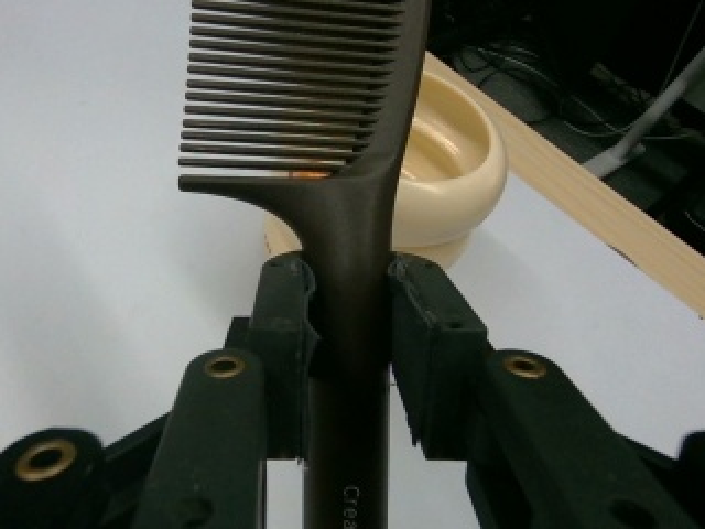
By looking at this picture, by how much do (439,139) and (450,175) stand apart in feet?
0.063

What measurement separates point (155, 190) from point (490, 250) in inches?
8.23

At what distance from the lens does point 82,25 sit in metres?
0.349

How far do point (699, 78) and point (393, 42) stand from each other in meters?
1.571

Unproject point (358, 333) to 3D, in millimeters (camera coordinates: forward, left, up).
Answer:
(85, -1, -12)

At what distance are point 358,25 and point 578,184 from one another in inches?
14.66

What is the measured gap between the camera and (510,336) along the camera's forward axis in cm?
27.4

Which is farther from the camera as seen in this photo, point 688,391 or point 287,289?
point 688,391

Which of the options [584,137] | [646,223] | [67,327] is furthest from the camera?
[584,137]

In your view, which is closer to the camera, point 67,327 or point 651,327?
point 67,327

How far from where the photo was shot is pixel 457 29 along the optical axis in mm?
1682

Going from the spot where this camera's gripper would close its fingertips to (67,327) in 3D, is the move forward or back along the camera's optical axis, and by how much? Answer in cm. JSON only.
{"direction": "forward", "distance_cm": 10.2}

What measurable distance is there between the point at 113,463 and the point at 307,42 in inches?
2.89

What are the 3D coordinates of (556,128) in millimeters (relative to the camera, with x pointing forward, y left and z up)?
(1604, -651, 437)

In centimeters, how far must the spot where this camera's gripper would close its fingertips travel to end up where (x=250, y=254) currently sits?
16.2

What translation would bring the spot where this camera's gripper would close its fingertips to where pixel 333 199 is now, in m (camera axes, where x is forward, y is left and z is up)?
(-0.029, 0.001, 0.018)

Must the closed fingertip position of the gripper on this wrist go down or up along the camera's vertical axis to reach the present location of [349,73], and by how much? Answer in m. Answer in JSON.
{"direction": "up", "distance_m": 0.041}

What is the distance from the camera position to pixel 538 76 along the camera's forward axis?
1745 mm

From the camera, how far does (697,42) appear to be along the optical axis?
4.707ft

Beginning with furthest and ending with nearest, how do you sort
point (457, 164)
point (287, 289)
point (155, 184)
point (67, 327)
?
point (155, 184) → point (457, 164) → point (67, 327) → point (287, 289)

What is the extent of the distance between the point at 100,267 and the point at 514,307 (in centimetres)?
23.1

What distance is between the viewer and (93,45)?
33.9 centimetres

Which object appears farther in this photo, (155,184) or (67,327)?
(155,184)

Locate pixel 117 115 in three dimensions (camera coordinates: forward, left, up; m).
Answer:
(0.303, 0.155, 0.099)

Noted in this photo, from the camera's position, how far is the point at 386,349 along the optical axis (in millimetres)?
87

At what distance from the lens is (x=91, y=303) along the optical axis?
22.5 cm

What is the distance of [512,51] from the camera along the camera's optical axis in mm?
1842
